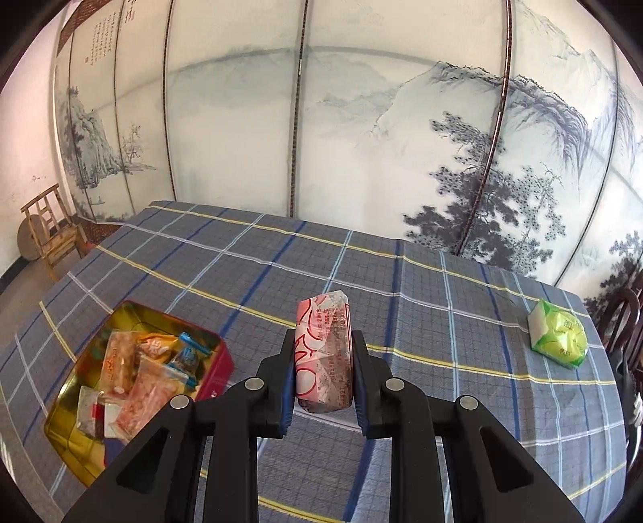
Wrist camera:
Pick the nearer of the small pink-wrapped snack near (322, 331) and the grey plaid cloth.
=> The small pink-wrapped snack
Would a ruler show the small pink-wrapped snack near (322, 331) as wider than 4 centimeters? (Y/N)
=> N
